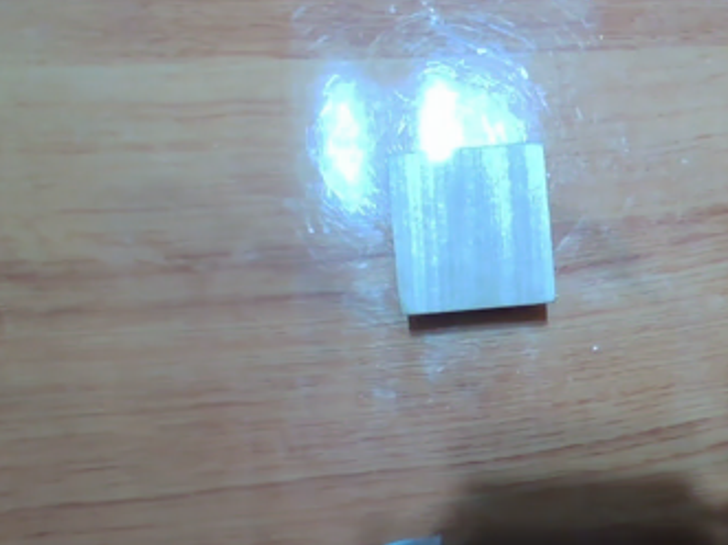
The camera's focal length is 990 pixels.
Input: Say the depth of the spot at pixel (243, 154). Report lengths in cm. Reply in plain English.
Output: The spot at pixel (243, 154) sits 43.2 cm from the camera.
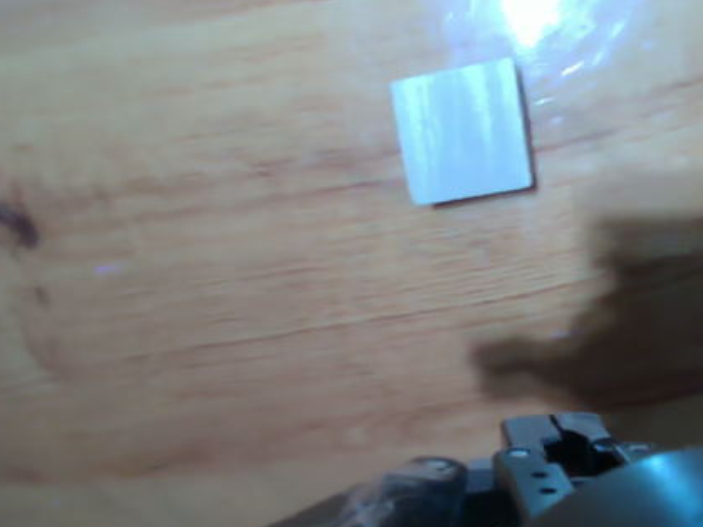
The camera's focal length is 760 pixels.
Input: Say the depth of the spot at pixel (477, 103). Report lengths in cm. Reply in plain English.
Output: The spot at pixel (477, 103) sits 34.7 cm from the camera.
